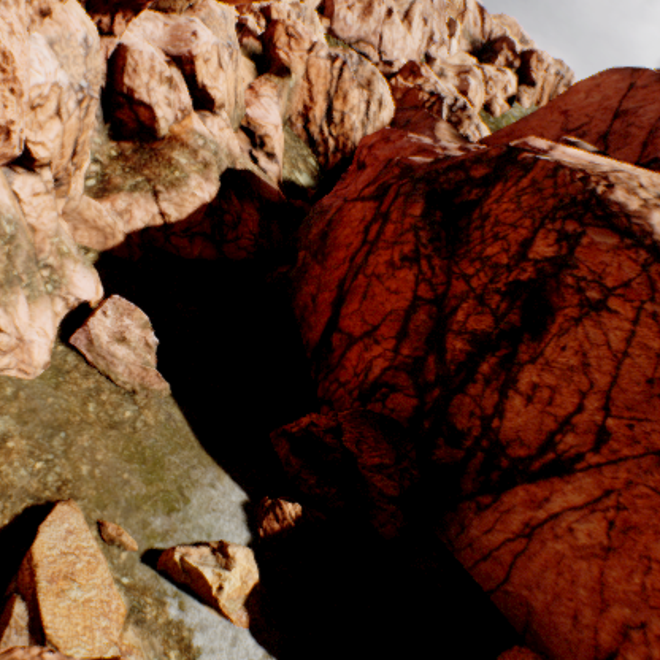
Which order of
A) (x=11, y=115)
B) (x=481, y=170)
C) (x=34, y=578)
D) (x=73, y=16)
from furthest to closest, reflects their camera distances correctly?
1. (x=481, y=170)
2. (x=73, y=16)
3. (x=11, y=115)
4. (x=34, y=578)

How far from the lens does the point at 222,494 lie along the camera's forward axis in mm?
14024

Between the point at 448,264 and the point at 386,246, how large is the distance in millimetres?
2599

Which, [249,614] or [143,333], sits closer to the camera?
[249,614]

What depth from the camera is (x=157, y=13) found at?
24.6m

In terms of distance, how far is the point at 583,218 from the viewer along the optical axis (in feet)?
52.5

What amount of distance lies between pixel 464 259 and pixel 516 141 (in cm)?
545

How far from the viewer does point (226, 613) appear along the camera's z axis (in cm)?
1137

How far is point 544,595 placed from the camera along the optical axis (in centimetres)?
1505

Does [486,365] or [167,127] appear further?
[167,127]

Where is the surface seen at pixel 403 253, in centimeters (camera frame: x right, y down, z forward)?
(250, -272, 1844)

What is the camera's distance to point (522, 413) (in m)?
16.2

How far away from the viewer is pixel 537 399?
16.1 m

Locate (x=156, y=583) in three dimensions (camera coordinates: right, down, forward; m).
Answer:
(-3.95, 5.72, 11.06)

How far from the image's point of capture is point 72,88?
13.8 metres

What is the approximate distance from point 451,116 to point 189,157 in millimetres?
31537

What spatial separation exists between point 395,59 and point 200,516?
5205cm

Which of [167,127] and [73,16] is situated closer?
[73,16]

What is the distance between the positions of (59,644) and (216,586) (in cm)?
353

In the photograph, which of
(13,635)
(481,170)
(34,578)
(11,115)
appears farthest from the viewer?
(481,170)

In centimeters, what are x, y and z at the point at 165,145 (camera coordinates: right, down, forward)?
(-779, -869, 2305)

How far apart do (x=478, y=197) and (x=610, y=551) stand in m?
11.7

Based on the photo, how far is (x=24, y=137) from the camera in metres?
12.5
